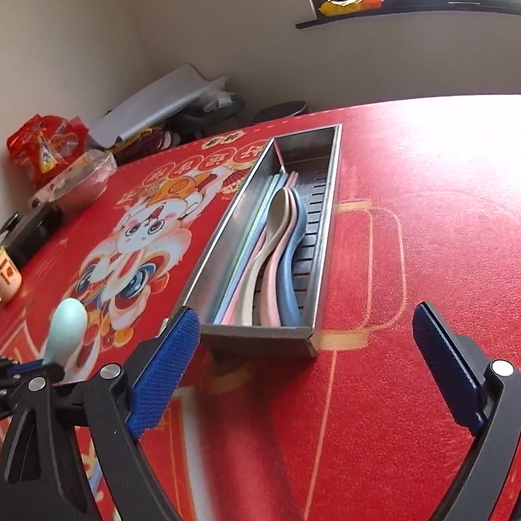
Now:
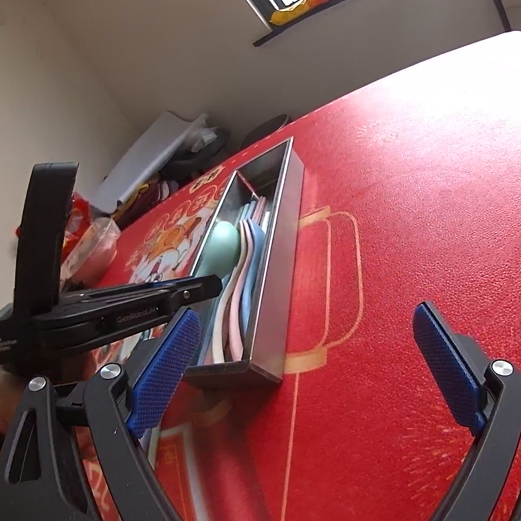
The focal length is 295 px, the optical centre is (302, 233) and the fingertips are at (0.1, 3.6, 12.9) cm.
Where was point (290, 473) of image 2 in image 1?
[322, 451]
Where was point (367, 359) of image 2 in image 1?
[409, 346]
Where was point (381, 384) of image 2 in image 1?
[422, 370]
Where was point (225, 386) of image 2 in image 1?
[248, 353]
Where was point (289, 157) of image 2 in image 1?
[338, 143]
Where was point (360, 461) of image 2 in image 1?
[400, 441]
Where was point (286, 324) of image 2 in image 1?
[325, 301]
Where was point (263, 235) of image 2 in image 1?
[305, 208]
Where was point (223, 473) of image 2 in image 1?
[236, 448]
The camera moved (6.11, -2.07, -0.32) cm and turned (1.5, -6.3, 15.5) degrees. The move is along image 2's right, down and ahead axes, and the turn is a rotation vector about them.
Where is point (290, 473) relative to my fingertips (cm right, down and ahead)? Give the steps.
Same point in image 1: (322, 451)
Lens distortion: too large to triangulate
Depth ≈ 12.0 cm
Right of the camera ≈ -0.6 cm
Down from the camera ≈ 13.0 cm
From the fingertips = (right, down, depth) - fingertips = (-0.6, 13.0, 12.0) - (0.1, 3.6, 12.9) = (-0.7, 9.4, -0.9) cm
Between the fingers? no
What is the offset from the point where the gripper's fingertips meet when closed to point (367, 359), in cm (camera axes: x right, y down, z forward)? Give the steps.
Same point in image 1: (409, 346)
Lens distortion: too large to triangulate
Depth ≈ 15.2 cm
Right of the camera ≈ 3.6 cm
Down from the camera ≈ 7.1 cm
From the fingertips = (right, down, depth) - fingertips = (3.6, 7.1, 15.2) - (0.1, 3.6, 12.9) = (3.5, 3.5, 2.3) cm
Between the fingers? no
